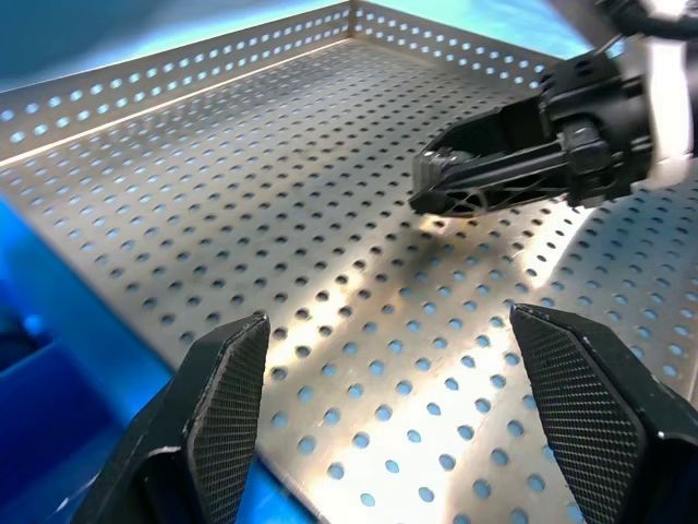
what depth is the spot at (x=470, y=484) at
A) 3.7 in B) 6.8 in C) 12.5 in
B
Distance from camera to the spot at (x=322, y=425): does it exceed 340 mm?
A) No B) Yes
A
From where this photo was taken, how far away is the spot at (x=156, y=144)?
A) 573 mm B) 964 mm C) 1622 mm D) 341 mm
D
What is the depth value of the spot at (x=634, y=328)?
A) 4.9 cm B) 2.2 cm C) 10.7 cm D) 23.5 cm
D
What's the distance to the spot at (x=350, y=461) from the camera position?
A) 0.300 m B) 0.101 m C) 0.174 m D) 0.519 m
C
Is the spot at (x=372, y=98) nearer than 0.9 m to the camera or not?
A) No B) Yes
B
